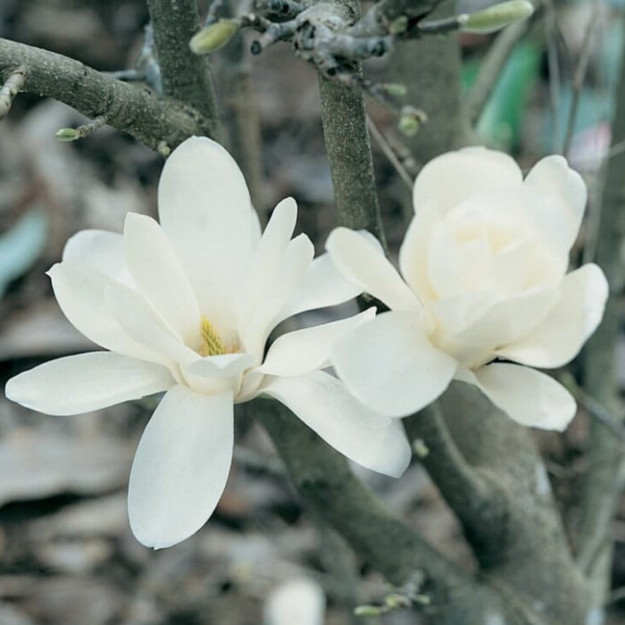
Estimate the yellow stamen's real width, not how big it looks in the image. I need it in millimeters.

6 mm

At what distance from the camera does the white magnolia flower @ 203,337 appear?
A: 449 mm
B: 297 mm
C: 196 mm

A

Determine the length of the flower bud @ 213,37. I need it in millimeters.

14 mm

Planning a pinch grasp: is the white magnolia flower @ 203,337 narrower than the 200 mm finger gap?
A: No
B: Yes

B

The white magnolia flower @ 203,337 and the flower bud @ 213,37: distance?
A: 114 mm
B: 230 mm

A

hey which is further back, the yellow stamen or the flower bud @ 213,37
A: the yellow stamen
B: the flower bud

A

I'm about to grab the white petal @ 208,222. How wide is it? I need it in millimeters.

28 mm

